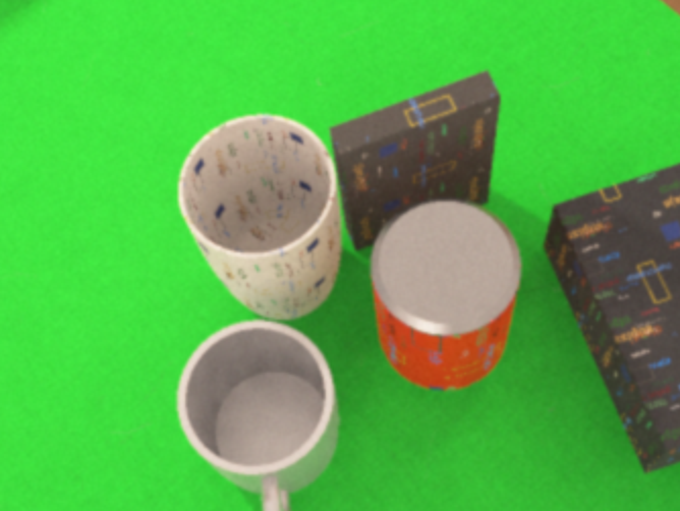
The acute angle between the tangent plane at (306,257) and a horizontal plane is 89 deg.
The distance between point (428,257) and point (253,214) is 15 cm.
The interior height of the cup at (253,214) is 11 cm.
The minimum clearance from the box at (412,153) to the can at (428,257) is 3 cm.
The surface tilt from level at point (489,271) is 0 deg.
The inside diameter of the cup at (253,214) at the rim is 8 cm.
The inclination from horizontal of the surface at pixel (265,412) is 0 deg.
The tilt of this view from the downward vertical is 23 deg.
